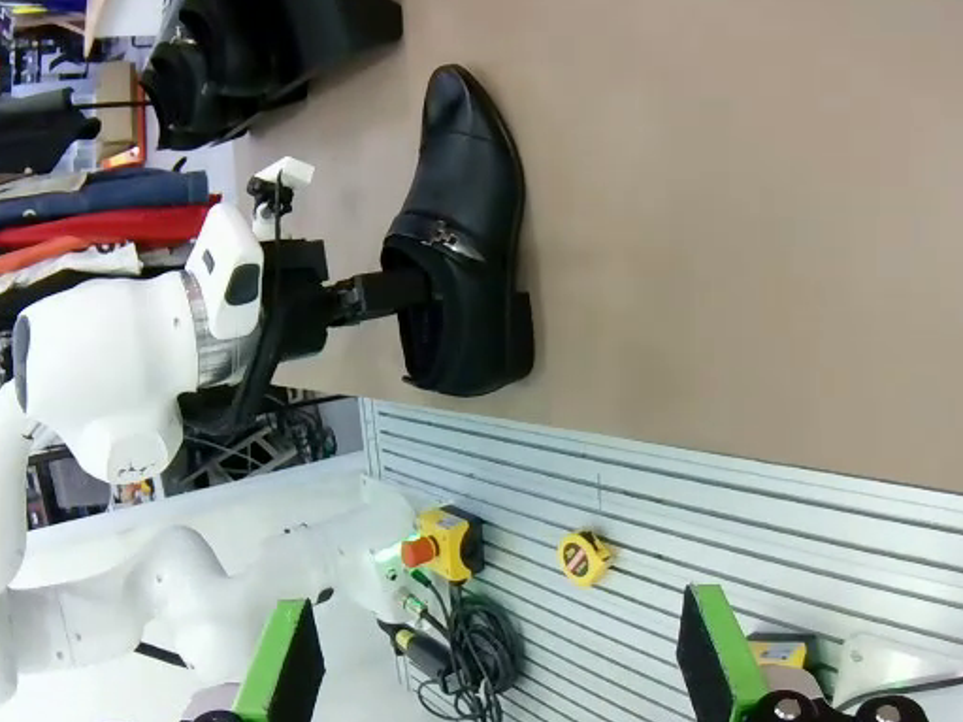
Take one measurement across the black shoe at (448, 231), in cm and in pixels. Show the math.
Physical size ≈ 10.2 cm
Endpoints: (389, 235), (519, 227)
Size in the image = √((519 − 389)² + (235 − 227)²) = 130 px
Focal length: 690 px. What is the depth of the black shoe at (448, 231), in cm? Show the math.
Distance from the camera = focal length × physical size / size in the image = 690 × 10.2 / 130 = 54.1 cm
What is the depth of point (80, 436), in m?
0.422
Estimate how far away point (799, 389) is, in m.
0.378
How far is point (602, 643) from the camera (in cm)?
76.5
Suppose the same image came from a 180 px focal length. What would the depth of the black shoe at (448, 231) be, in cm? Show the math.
Distance from the camera = focal length × physical size / size in the image = 180 × 10.2 / 130 = 14.1 cm
